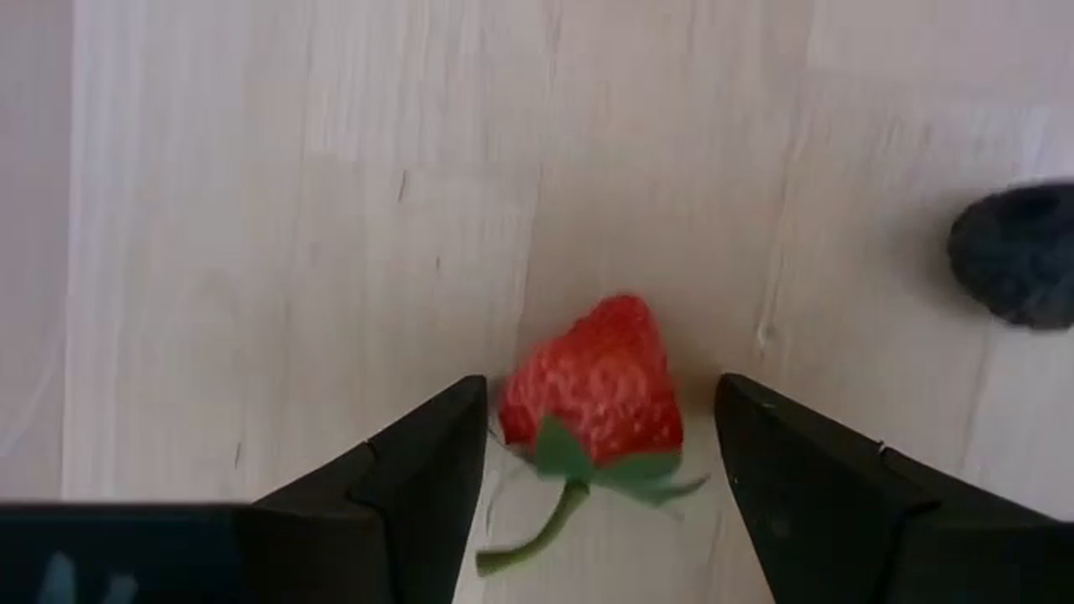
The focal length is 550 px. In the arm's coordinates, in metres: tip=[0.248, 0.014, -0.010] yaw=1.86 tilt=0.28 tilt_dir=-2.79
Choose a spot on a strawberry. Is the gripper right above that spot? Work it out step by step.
Strawberry: at (596, 386)
Where the gripper would land: (592, 402)
Gap right in the picture ≈ -0.002 m
Gap up in the picture ≈ 0.008 m
Picture right, in the arm's axes = (cos(yaw), sin(yaw)) = (cos(1.86), sin(1.86)) = (-0.285, 0.958)
Picture up, in the arm's axes = (-sin(yaw), cos(yaw)) = (-0.958, -0.285)
Move = gap right × picture right + gap up × picture up = -0.002 × (-0.285, 0.958) + 0.008 × (-0.958, -0.285) = (-0.007, -0.004) m
Goal = tip + move = (0.248, 0.014) + (-0.007, -0.004) = (0.241, 0.010) m
Distance to move = √((-0.007)² + (-0.004)²) = 0.008 m
Lined up (within 0.02 m)? 0.008 < 0.02, so yes
